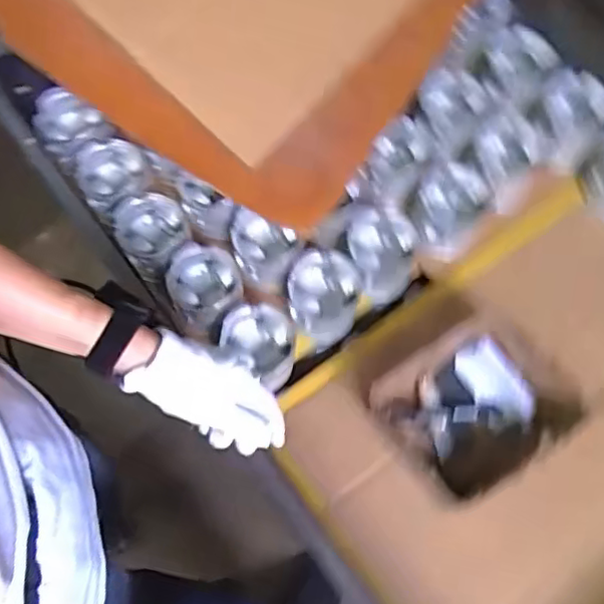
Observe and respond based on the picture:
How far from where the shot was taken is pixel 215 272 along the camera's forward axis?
81.8 cm

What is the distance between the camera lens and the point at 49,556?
39.1 centimetres

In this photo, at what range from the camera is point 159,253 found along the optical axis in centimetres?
81.7

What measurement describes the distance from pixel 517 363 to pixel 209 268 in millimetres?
404

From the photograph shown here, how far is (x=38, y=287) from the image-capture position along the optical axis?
44.6cm

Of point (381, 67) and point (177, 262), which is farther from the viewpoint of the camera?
point (381, 67)

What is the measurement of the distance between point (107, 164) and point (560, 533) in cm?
77.9

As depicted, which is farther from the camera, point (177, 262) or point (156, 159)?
point (156, 159)

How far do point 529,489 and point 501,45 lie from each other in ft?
2.032

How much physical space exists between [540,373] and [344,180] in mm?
340

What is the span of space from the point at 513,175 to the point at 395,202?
17.9cm

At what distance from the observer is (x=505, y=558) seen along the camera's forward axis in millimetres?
844

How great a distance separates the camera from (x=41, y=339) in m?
0.464

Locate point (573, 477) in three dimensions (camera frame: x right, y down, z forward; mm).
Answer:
(367, 237, 873)

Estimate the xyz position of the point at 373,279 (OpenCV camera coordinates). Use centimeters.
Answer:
(9.2, -2.9, 83.1)

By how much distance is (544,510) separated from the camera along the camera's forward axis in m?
0.867

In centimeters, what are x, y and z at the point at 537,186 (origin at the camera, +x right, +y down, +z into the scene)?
(32.6, -16.0, 91.4)

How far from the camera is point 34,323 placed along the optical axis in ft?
1.486

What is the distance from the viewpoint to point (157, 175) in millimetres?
892

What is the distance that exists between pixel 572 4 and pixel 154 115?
22.75 inches

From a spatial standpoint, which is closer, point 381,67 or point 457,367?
point 457,367
